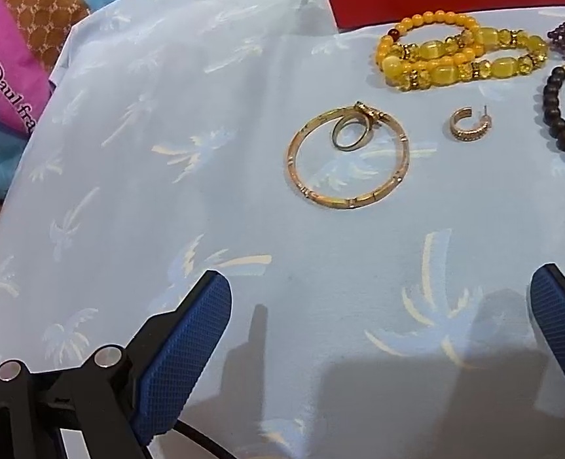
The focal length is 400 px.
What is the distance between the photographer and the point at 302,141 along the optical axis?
0.627ft

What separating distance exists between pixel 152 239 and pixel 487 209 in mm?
151

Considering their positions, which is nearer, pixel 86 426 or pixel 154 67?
pixel 86 426

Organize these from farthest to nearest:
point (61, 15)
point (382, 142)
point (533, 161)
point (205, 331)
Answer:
point (61, 15)
point (382, 142)
point (533, 161)
point (205, 331)

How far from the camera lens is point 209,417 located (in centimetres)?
13.2

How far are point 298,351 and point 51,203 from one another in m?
0.22

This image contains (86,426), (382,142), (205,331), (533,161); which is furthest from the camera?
(382,142)

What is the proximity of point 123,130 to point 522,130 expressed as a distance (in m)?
0.25

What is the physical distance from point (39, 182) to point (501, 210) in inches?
12.42

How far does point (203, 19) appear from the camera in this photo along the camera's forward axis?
0.35 m

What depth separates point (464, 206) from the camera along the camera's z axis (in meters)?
0.14

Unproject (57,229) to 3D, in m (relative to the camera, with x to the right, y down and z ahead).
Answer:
(-0.147, 0.006, 0.233)

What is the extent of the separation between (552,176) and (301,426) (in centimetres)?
12.8

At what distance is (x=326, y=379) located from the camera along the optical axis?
0.410 feet

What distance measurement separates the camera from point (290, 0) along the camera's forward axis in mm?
299

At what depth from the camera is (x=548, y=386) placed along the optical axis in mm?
94

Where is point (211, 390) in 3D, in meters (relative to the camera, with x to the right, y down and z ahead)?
(-0.028, 0.059, 0.138)

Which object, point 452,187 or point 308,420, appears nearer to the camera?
point 308,420

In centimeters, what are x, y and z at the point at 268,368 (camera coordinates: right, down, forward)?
(-0.7, 4.8, 13.5)

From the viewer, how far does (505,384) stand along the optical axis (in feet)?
0.33

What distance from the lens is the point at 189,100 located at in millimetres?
257

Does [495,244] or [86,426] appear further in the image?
[495,244]

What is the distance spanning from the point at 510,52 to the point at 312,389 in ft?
0.62
